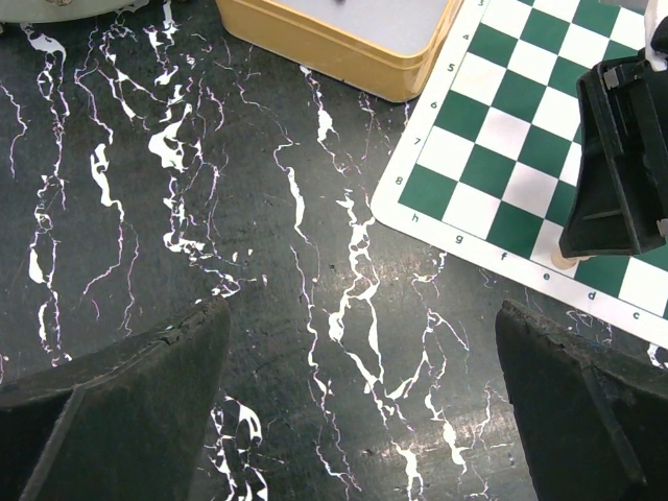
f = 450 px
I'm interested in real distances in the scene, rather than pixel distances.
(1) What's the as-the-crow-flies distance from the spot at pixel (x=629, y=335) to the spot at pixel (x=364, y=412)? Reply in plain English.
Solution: Measured point to point, the spot at pixel (x=629, y=335) and the spot at pixel (x=364, y=412) are 20.9 cm apart.
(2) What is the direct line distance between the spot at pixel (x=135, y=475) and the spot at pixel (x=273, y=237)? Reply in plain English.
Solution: The segment joining the spot at pixel (x=135, y=475) and the spot at pixel (x=273, y=237) has a length of 26.1 cm.
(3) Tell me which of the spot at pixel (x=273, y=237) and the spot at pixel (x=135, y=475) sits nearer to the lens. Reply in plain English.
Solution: In the comparison between the spot at pixel (x=273, y=237) and the spot at pixel (x=135, y=475), the closer to the camera is the spot at pixel (x=135, y=475).
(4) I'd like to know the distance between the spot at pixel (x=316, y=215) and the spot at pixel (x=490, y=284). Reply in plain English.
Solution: In the real scene, the spot at pixel (x=316, y=215) and the spot at pixel (x=490, y=284) are separated by 14.2 cm, point to point.
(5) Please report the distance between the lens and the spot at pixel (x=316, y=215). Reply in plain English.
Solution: The spot at pixel (x=316, y=215) lies at roughly 35.1 cm from the camera.
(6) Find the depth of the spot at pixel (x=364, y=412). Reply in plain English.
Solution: The spot at pixel (x=364, y=412) appears at a camera distance of 31.8 cm.
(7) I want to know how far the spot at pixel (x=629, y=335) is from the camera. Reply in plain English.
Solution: Measured from the camera, the spot at pixel (x=629, y=335) is 32.4 cm away.
